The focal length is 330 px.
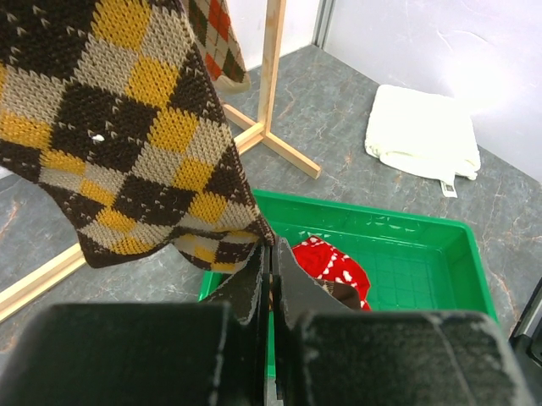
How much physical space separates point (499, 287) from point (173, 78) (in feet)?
1.920

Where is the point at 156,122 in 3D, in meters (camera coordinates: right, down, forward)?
(-0.037, -0.025, 0.102)

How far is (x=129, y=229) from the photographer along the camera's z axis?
132 millimetres

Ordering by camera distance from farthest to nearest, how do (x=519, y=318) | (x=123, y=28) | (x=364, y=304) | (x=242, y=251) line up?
(x=519, y=318) > (x=364, y=304) > (x=242, y=251) > (x=123, y=28)

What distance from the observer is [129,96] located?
0.318 feet

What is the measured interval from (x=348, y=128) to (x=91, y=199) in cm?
63.0

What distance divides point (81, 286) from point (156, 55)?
1.462ft

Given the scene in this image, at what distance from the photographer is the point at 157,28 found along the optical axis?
8.5 centimetres

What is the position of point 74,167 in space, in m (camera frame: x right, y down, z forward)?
(-0.069, -0.012, 0.113)

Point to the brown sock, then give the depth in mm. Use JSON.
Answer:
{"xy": [128, 127], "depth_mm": 103}

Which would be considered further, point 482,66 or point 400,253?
point 482,66

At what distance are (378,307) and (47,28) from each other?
47.2 centimetres

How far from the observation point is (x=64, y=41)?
87 millimetres

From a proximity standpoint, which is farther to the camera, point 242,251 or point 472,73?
point 472,73

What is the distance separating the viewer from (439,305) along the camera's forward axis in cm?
47.7

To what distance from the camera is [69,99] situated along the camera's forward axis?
97 millimetres

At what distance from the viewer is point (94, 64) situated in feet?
0.298

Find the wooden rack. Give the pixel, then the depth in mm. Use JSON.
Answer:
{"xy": [273, 59], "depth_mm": 502}

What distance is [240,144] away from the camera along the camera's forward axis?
58.7cm
